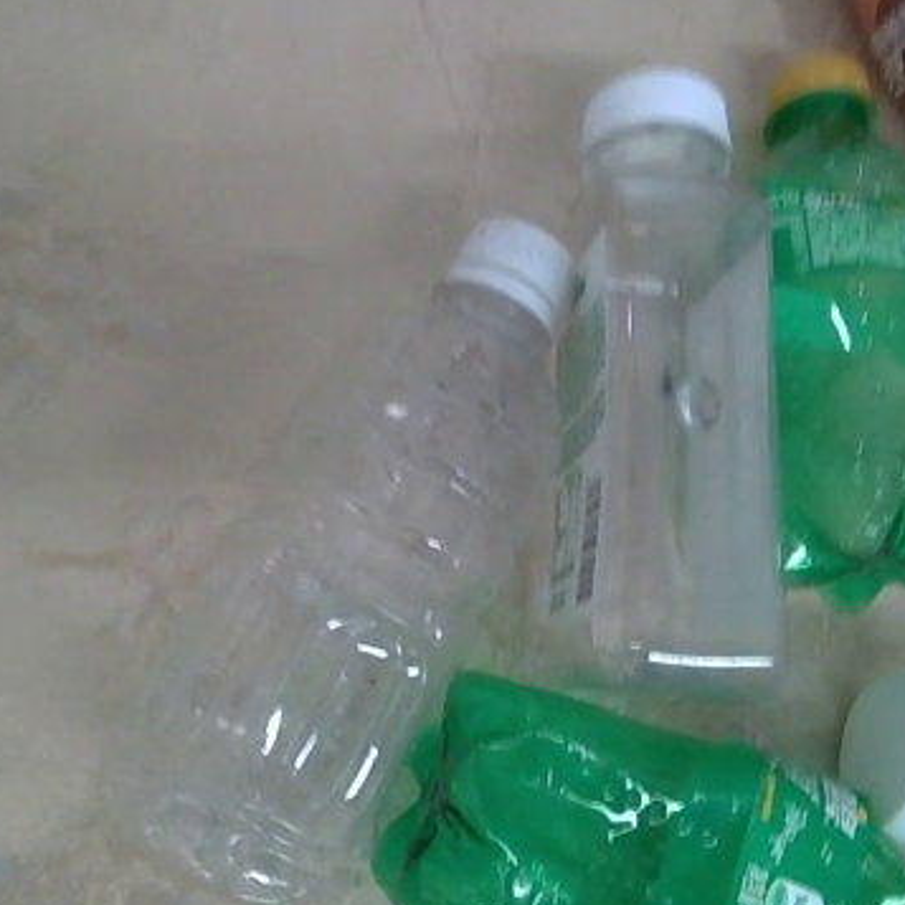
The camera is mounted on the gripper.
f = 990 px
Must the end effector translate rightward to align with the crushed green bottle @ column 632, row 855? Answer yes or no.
yes
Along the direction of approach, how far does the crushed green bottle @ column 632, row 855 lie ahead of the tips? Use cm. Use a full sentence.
Looking down the gripper's axis, the fingertips are behind the crushed green bottle @ column 632, row 855 by 7 cm.
